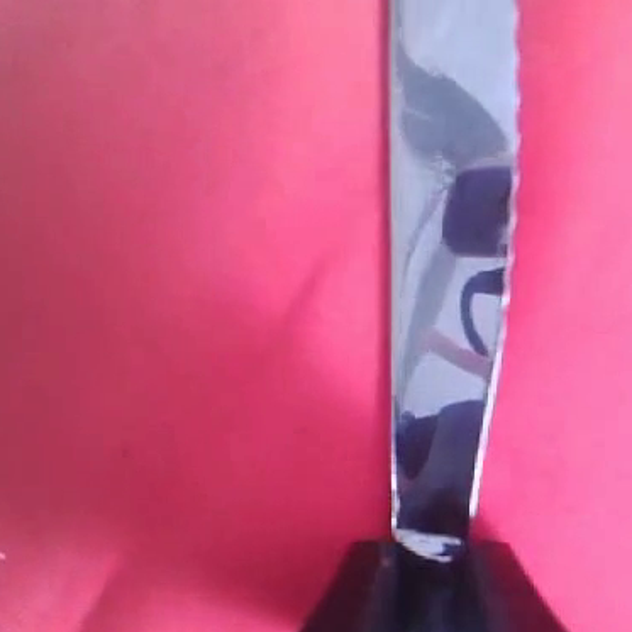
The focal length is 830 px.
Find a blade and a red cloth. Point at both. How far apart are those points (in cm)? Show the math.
Blade: at (453, 46), depth ≈ 10.2 cm
Red cloth: at (136, 258), depth ≈ 11.2 cm
Offset in the image plane ≈ 4.9 cm
Depth offset = 11.2 - 10.2 = 1.0 cm
Distance = √(offset in the image plane² + depth offset²) = √(4.9² + 1.0²) = 5.0 cm
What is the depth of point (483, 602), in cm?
9.8
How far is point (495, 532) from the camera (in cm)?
11.8
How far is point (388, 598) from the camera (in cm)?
9.9
